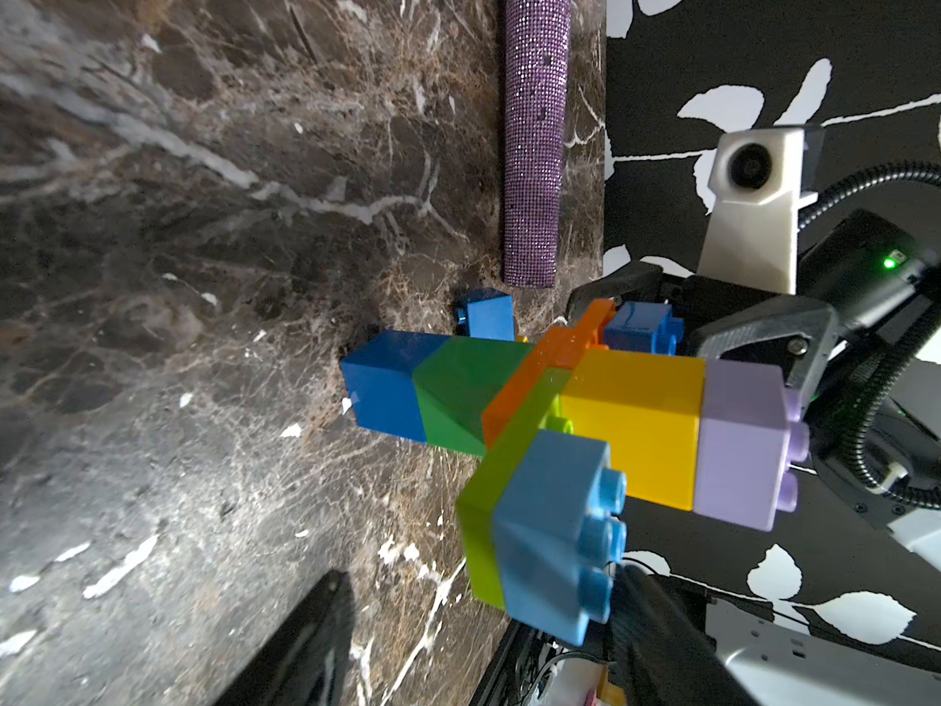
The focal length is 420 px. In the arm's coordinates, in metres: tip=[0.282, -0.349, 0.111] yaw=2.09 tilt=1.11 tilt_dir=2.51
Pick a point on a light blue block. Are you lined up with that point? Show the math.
Light blue block: pixel (559, 535)
Going straight down, the gripper lands at: (229, 495)
Error right in the image: about 0.005 m
Error up in the image: about 0.012 m (as if seen from straight overhead; perspective puts the point's pixel below the landing spot)
Image right, in the arm's axes = (cos(yaw), sin(yaw)) = (cos(2.09), sin(2.09)) = (-0.496, 0.868)
Image up, in the arm's axes = (-sin(yaw), cos(yaw)) = (-0.868, -0.496)
Move = error right * image right + error up * image up = 0.005 * (-0.496, 0.868) + 0.012 * (-0.868, -0.496) = (-0.013, -0.002) m
Target = tip + move = (0.282, -0.349) + (-0.013, -0.002) = (0.269, -0.351) m
Distance to move = sqrt((-0.013)^2 + (-0.002)^2) = 0.013 m
Lined up (within 0.02 m)? 0.013 < 0.02, so yes
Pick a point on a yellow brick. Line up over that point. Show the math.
Yellow brick: pixel (630, 395)
Going straight down, the gripper lands at: (229, 495)
Error right in the image: about 0.053 m
Error up in the image: about 0.033 m
Image right, in the arm's axes = (cos(yaw), sin(yaw)) = (cos(2.09), sin(2.09)) = (-0.496, 0.868)
Image up, in the arm's axes = (-sin(yaw), cos(yaw)) = (-0.868, -0.496)
Move = error right * image right + error up * image up = 0.053 * (-0.496, 0.868) + 0.033 * (-0.868, -0.496) = (-0.055, 0.030) m
Target = tip + move = (0.282, -0.349) + (-0.055, 0.030) = (0.227, -0.319) m
Distance to move = sqrt((-0.055)^2 + 0.030^2) = 0.063 m
Lined up already (within 0.02 m)? 0.063 >= 0.02, so no
